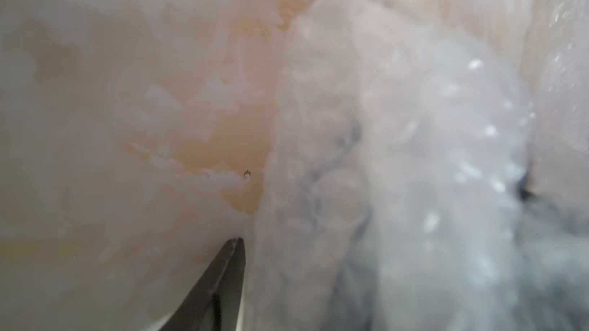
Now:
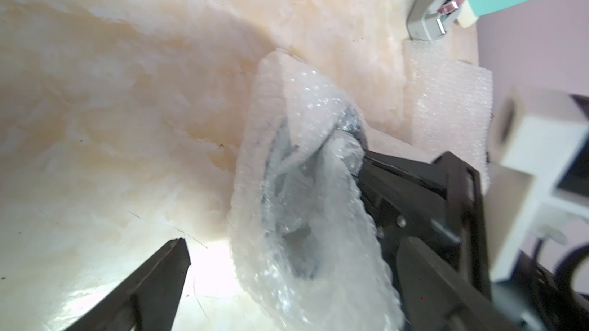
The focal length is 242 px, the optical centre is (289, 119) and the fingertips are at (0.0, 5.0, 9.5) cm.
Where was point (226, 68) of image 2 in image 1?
[251, 20]
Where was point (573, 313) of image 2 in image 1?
out of view
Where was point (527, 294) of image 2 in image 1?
out of view
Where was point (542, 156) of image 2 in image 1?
out of view
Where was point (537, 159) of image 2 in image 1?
out of view
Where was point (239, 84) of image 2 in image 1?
[277, 51]
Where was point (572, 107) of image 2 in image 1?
out of view
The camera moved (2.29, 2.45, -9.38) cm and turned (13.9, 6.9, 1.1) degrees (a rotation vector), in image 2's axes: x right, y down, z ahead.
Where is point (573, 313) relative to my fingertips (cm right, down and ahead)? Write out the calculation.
Same point in image 1: out of view, so can't triangulate
Depth ≈ 13.5 cm
Right of the camera ≈ 15.9 cm
Down from the camera ≈ 10.2 cm
Offset = (right, down, depth) − fingertips = (15.9, 10.2, 13.5) − (0.0, 5.0, 9.5) = (15.9, 5.2, 4.0) cm
Between the fingers? no
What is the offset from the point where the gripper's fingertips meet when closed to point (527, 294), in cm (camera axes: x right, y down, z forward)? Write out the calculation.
Same point in image 1: out of view, so can't triangulate
Depth ≈ 13.4 cm
Right of the camera ≈ 13.2 cm
Down from the camera ≈ 9.1 cm
Offset = (right, down, depth) − fingertips = (13.2, 9.1, 13.4) − (0.0, 5.0, 9.5) = (13.2, 4.1, 3.9) cm
Between the fingers? no
